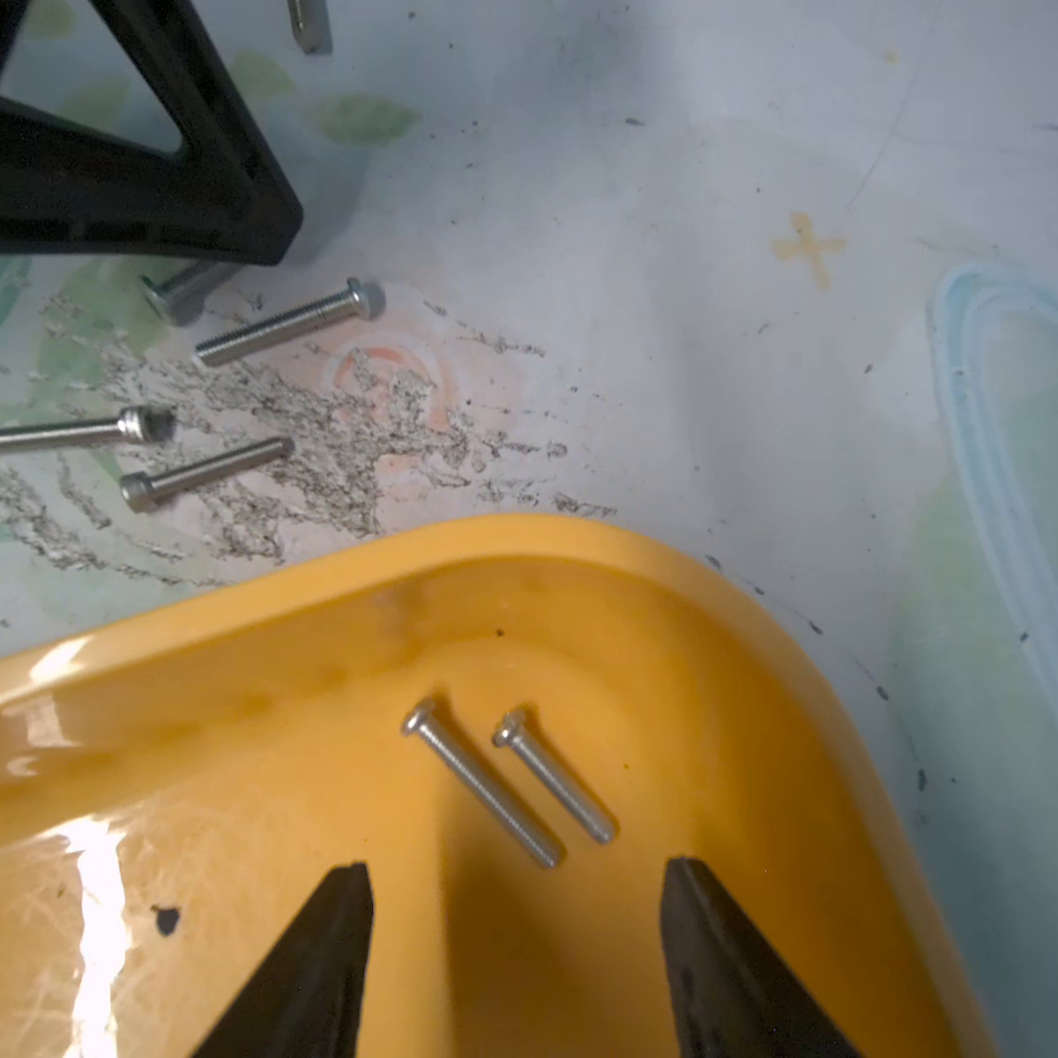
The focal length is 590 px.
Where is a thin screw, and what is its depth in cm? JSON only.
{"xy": [424, 725], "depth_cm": 13.3}
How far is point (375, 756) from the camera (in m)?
0.134
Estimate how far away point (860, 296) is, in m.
0.181
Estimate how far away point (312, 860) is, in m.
0.127
